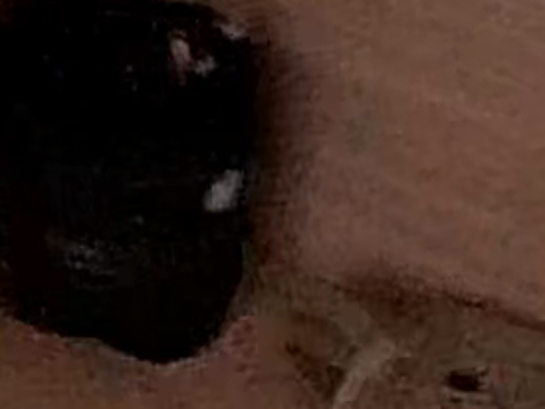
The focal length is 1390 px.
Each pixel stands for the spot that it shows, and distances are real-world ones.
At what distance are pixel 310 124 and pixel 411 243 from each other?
0.08 m

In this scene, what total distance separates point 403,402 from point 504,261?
0.10m

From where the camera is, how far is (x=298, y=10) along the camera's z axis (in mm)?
699

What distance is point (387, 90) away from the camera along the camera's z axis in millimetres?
710

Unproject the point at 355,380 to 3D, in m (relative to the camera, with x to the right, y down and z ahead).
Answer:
(0.041, 0.087, 0.693)

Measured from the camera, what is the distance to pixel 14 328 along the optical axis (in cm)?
77.2

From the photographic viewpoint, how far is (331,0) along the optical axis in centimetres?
69.5

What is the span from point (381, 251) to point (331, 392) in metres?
0.09

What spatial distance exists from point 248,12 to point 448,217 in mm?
147

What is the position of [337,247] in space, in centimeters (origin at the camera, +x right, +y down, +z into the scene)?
(3.5, 2.3, 75.4)

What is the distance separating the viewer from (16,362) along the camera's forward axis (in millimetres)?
772

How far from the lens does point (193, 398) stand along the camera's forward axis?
2.502 ft

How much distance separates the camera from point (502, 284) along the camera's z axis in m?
0.73

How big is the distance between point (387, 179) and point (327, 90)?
5.7 centimetres

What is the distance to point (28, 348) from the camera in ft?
2.55

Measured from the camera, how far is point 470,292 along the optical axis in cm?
74.7

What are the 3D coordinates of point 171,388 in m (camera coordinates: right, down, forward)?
(-0.056, 0.102, 0.771)
